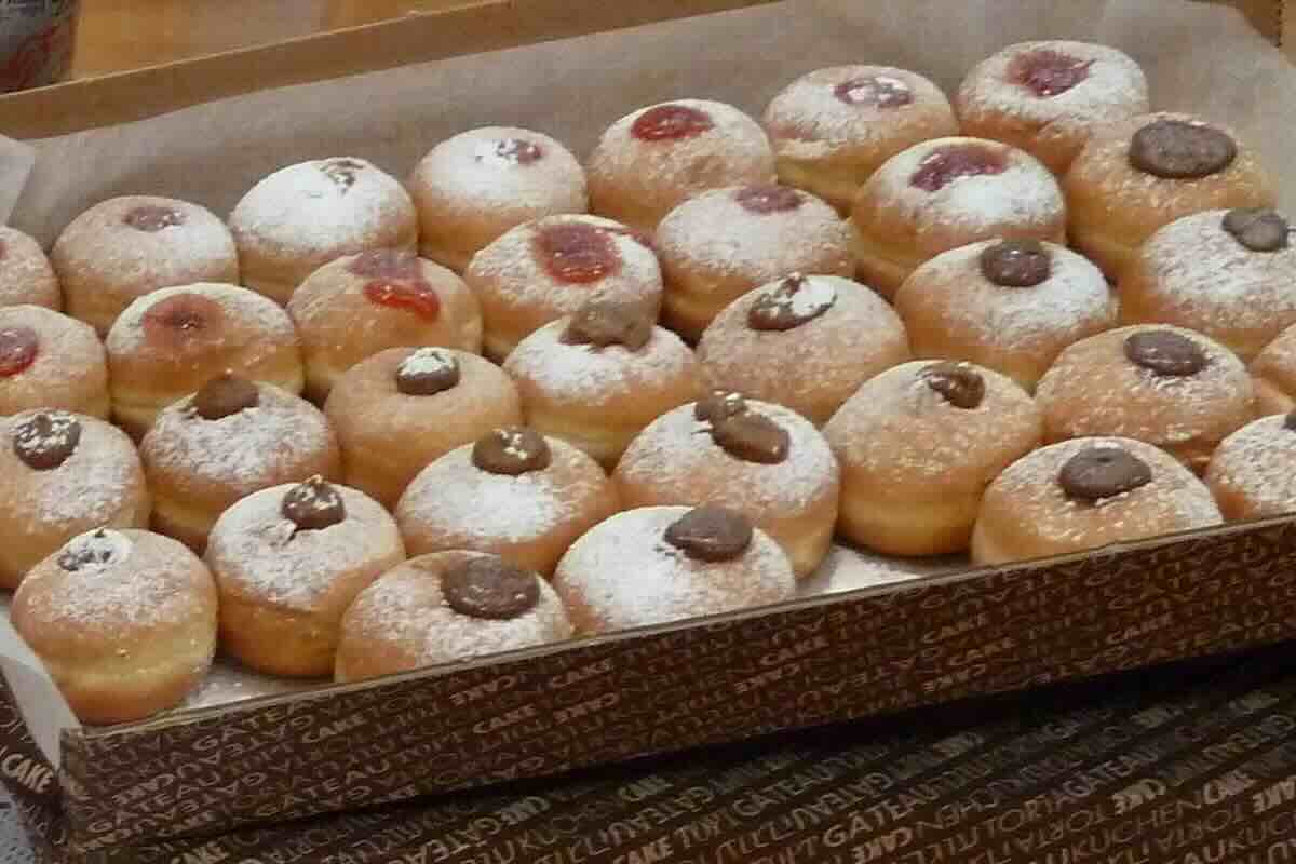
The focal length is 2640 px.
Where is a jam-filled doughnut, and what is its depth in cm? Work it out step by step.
Location: (1087, 500)
Edge pixels: (977, 518), (1200, 482)
Span in pixels = √((1200 - 977)² + (518 - 482)²) = 226 px
True span ≈ 8.0 cm
Distance from the camera = focal length · true span / span in pixels = 2640 · 8.0 / 226 = 93.5 cm
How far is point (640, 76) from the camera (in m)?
1.22
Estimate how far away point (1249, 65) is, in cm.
120.0
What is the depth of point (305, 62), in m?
1.17
